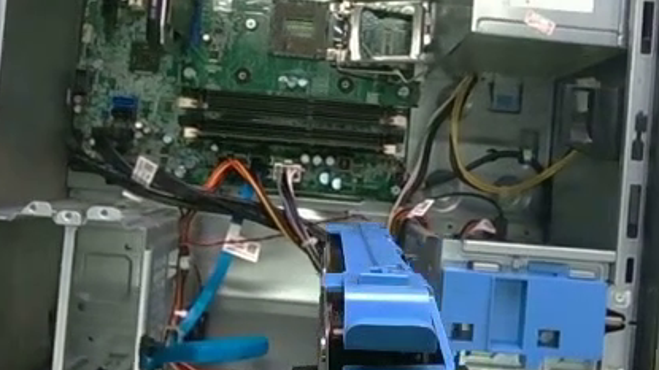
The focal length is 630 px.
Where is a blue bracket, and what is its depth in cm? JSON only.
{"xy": [537, 313], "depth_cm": 30.4}
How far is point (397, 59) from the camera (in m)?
0.446
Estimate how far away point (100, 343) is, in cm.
46.1
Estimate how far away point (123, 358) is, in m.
0.453
